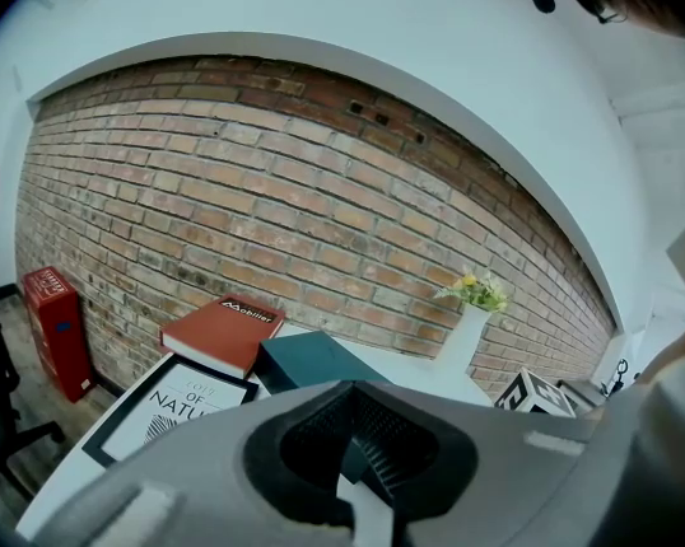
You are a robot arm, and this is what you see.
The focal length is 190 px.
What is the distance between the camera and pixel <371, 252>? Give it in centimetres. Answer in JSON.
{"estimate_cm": 51.4}
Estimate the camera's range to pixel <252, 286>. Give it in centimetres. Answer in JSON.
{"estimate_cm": 49.8}
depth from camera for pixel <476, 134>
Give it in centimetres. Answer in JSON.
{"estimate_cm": 39.5}
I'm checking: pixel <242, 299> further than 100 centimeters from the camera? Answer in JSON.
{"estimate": false}
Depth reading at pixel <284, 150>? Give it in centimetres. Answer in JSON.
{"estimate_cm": 44.8}
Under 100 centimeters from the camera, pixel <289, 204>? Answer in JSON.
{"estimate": true}
